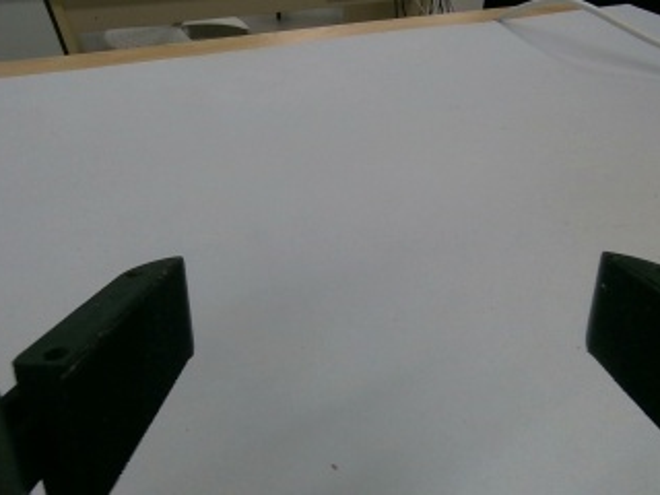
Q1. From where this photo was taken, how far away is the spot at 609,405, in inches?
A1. Roughly 7.0in from the viewpoint.

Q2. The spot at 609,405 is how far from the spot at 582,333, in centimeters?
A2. About 3.6cm, straight-line.

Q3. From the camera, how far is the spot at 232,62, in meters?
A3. The camera is 0.425m from the spot at 232,62.

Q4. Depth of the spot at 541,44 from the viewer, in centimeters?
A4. Roughly 48.4cm.

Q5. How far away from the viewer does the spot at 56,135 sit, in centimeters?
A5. Depth: 32.3cm.

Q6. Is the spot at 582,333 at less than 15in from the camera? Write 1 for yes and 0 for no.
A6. 1

